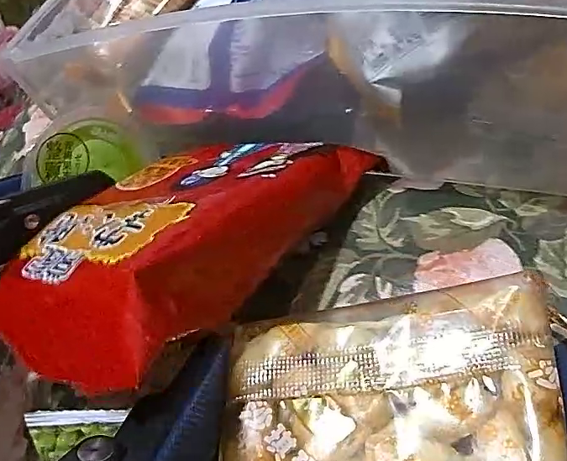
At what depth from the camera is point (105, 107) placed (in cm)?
19.1

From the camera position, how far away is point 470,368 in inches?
3.62

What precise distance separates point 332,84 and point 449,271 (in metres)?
0.059

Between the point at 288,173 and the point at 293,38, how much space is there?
3.6 cm

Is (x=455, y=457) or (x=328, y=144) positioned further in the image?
(x=328, y=144)

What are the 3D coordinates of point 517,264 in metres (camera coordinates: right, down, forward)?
(0.061, 0.009, 0.126)

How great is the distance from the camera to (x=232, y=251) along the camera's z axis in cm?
12.1

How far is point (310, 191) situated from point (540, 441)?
87 mm

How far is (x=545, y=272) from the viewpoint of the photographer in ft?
0.400

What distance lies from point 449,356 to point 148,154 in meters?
0.148

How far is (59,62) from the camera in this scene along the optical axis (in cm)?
17.6

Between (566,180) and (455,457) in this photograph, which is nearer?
(455,457)

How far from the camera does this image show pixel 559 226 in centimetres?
12.9

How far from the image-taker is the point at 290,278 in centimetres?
15.4

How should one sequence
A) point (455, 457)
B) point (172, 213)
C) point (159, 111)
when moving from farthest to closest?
point (159, 111)
point (172, 213)
point (455, 457)

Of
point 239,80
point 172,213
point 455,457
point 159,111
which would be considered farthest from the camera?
point 159,111

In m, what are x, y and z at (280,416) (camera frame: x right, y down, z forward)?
(-0.002, 0.037, 0.099)

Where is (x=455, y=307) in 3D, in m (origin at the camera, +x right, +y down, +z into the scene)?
(0.035, 0.016, 0.101)

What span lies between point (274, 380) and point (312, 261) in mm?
55

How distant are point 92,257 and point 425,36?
3.56 inches

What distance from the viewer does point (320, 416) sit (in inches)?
3.81

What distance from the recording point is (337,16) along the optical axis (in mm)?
112

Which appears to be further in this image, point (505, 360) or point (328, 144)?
point (328, 144)
